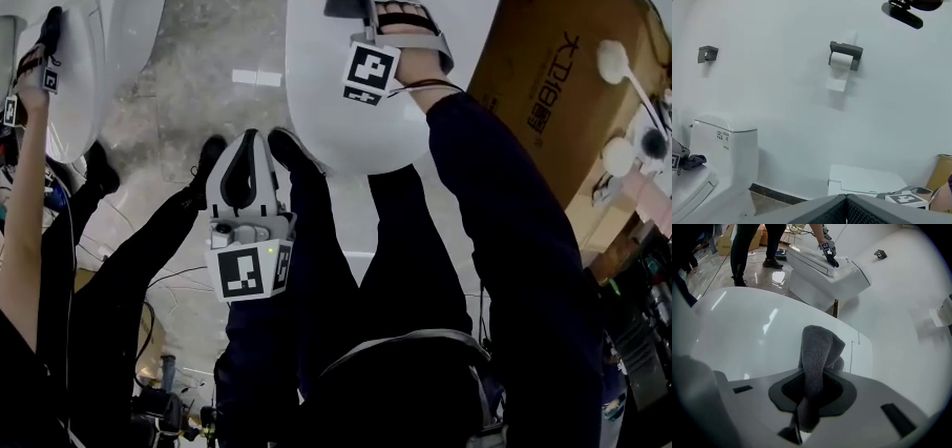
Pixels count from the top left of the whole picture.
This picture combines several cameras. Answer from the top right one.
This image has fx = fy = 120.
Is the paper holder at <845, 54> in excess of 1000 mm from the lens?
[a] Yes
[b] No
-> [b] No
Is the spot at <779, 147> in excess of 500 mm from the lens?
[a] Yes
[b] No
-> [a] Yes
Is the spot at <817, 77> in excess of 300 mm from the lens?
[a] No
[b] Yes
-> [b] Yes
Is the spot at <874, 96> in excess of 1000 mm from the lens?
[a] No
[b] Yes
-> [a] No
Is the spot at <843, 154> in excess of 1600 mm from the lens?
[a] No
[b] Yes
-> [a] No
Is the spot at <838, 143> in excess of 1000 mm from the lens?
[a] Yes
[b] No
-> [b] No
